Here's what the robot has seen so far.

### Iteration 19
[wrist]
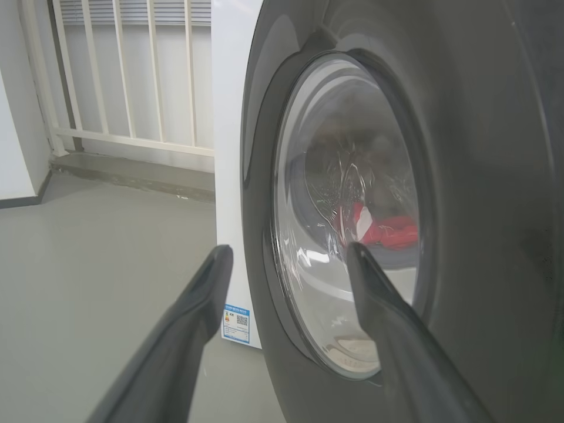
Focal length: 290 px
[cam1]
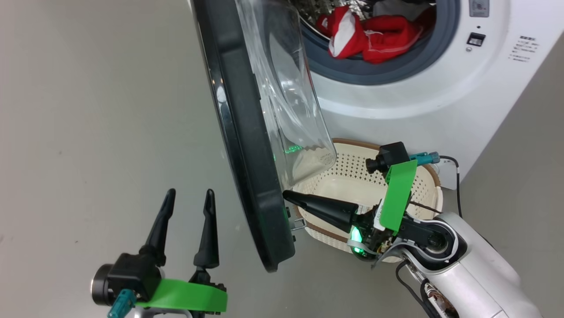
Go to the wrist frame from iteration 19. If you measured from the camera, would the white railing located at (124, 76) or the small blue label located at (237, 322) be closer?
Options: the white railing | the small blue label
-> the small blue label

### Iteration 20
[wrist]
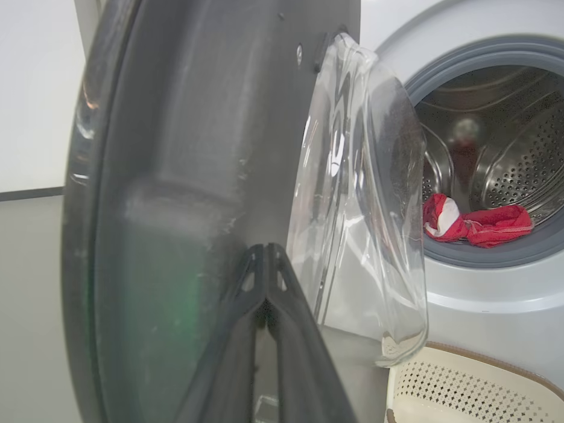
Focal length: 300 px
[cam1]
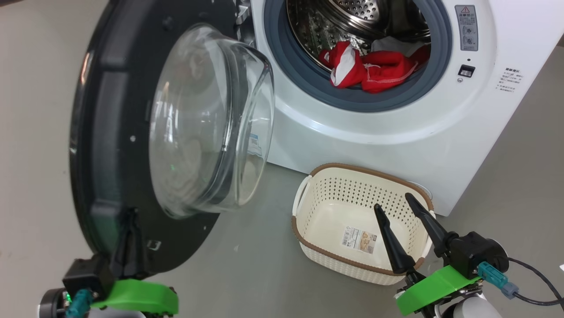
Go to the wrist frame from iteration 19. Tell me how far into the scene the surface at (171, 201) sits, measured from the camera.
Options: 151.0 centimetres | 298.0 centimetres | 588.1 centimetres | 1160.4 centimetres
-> 151.0 centimetres
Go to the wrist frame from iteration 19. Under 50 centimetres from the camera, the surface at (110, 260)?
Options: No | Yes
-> No
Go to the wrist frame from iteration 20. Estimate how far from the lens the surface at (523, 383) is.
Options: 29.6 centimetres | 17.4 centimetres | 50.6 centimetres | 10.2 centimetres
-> 50.6 centimetres
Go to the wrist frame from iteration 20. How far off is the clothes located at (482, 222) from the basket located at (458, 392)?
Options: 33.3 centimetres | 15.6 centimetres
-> 33.3 centimetres
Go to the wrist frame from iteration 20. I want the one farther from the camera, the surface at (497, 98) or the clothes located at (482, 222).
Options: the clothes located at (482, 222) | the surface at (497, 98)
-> the surface at (497, 98)
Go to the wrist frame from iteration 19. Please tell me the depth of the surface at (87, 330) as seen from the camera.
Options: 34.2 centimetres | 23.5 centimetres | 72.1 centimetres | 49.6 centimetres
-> 72.1 centimetres
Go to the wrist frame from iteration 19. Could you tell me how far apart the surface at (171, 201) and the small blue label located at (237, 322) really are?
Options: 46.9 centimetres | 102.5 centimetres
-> 102.5 centimetres
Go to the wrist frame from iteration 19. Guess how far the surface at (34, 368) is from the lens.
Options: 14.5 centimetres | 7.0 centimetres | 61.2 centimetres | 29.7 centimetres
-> 61.2 centimetres
